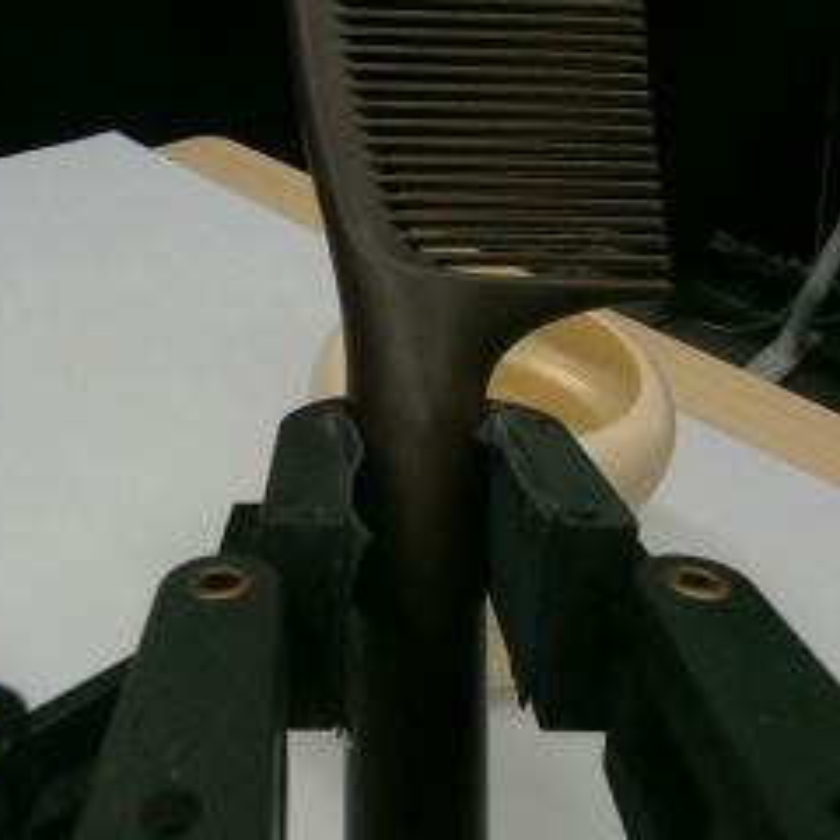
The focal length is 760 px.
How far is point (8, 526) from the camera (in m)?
0.277
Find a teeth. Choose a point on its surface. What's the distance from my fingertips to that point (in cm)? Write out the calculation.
Where the fingertips would meet: pixel (412, 463), depth ≈ 11.2 cm
Teeth: pixel (495, 82), depth ≈ 8.8 cm
Ahead = object depth - fingertip depth = 8.8 - 11.2 = -2.4 cm
Right of the fingertips ≈ 0.8 cm
Down from the fingertips ≈ -4.5 cm
Straight-line distance = √(ahead² + right² + down²) = √((-2.4)² + 0.8² + (-4.5)²) = 5.2 cm
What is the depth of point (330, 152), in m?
0.087
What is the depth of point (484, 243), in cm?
8.6
